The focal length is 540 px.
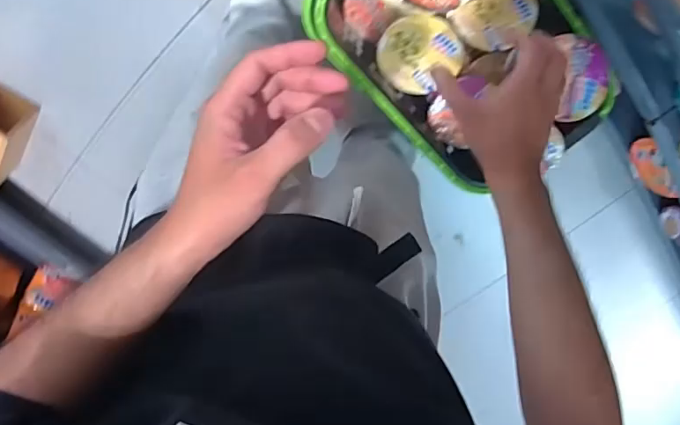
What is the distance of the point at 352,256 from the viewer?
0.51m

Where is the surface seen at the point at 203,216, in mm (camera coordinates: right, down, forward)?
(-81, 1, 316)

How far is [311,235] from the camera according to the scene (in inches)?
19.83

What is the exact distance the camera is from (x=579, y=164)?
1.56 metres

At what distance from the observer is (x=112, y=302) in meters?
0.32

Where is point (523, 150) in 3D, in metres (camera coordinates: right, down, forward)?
(0.165, -0.059, 0.469)

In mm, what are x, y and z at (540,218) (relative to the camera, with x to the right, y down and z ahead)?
(180, 2, 463)

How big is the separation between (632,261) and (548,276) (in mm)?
1585

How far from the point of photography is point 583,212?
1.68 meters

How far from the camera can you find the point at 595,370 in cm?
41.0

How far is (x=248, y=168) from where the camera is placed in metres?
0.30

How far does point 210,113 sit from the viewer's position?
321mm

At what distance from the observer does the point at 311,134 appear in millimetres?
302
